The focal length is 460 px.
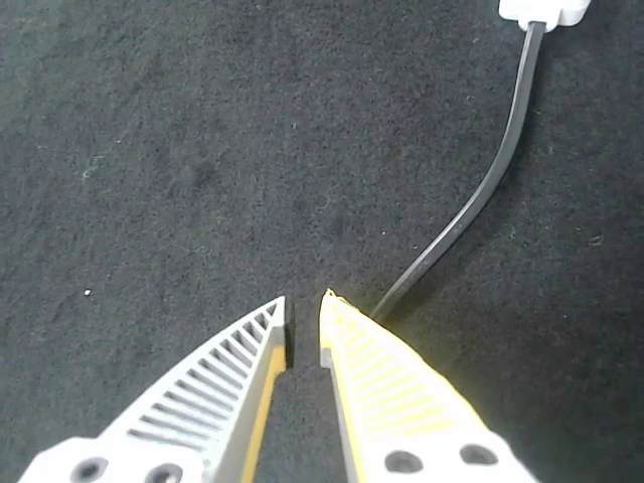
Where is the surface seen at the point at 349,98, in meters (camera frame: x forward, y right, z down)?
(0.175, 0.015, -0.053)

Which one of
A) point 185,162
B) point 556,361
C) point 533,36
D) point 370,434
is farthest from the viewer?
point 185,162

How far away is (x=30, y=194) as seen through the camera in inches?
7.91

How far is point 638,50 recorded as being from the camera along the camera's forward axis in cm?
15.4

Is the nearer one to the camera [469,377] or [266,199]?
[469,377]

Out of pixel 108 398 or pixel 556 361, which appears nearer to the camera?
pixel 556 361

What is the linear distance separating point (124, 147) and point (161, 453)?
5.99 inches

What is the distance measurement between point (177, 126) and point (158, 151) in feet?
0.043

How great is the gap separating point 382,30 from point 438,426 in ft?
0.492

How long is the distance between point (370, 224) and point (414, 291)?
0.090 ft

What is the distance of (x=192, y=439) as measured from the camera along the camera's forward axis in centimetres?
8.1

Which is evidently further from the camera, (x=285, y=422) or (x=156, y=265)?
(x=156, y=265)

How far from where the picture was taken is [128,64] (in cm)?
20.6

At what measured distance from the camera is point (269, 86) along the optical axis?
0.186 meters

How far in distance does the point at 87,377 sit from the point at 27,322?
0.037m

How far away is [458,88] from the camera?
166 millimetres

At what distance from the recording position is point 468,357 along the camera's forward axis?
14.3cm

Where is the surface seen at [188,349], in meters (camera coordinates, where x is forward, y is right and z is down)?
(0.166, -0.044, 0.041)

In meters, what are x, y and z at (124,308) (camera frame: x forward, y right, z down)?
(0.177, -0.072, 0.028)

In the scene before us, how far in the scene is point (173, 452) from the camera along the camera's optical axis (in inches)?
2.92

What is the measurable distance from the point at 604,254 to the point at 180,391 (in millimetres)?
129

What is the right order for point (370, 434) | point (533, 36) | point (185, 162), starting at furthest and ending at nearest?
point (185, 162) > point (533, 36) > point (370, 434)

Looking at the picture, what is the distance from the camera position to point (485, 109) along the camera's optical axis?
16.2 centimetres
